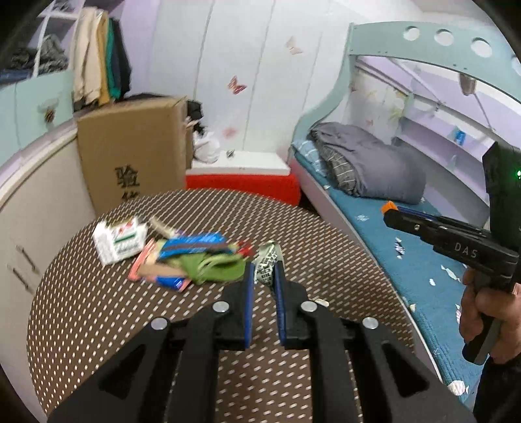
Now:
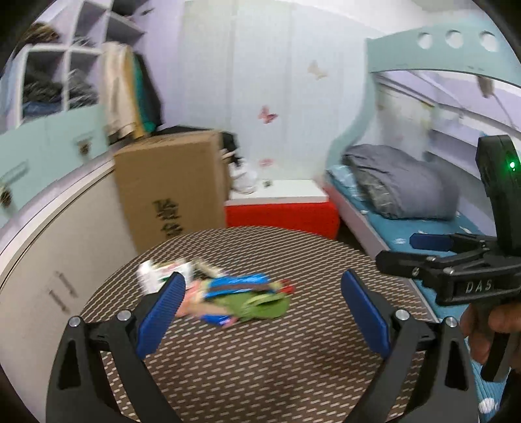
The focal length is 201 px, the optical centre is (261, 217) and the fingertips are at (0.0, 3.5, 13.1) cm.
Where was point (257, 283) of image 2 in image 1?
[214, 243]
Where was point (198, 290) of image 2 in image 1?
[152, 250]
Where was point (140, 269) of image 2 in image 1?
[94, 232]
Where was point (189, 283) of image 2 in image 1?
[144, 245]
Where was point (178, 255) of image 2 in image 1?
[135, 217]
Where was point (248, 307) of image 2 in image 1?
[203, 269]
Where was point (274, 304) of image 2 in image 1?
[231, 266]
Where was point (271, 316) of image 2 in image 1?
[227, 279]
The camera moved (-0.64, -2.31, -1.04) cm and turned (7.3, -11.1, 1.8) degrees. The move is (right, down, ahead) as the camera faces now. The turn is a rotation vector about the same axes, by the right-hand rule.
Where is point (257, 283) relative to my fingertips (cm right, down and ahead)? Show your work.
In image 1: (214, 243)
Lens distortion: too large to triangulate
Depth ≈ 26.3 cm
Right of the camera ≈ -0.6 cm
Down from the camera ≈ 8.9 cm
Offset = (right, down, depth) − fingertips = (-0.6, 8.9, 26.3) − (0.0, 3.5, 13.1) = (-0.6, 5.4, 13.2) cm
Would closing now pinch that exact spot? no
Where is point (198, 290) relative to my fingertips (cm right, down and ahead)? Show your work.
In image 1: (152, 250)
Lens distortion: too large to triangulate
Depth ≈ 26.0 cm
Right of the camera ≈ -8.9 cm
Down from the camera ≈ 10.2 cm
Offset = (right, down, depth) − fingertips = (-8.9, 10.2, 26.0) − (0.0, 3.5, 13.1) = (-8.9, 6.7, 12.9) cm
Would closing now pinch that exact spot? no
